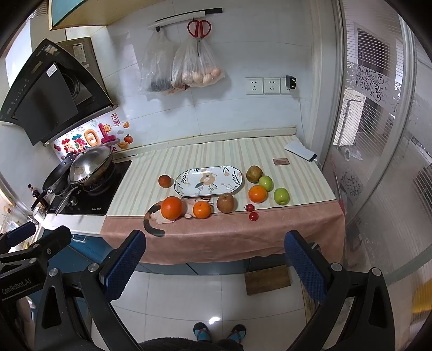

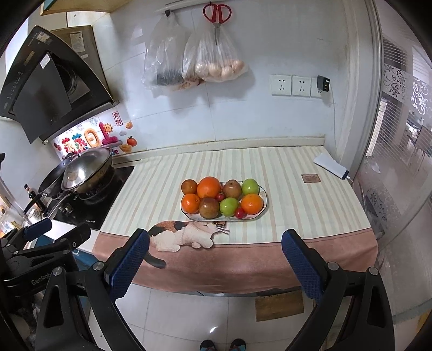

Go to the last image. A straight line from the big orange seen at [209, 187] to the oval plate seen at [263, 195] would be 6.8 inches long.
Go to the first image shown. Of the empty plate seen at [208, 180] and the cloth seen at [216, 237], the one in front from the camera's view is the cloth.
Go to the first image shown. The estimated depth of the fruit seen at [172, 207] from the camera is 21.9 inches.
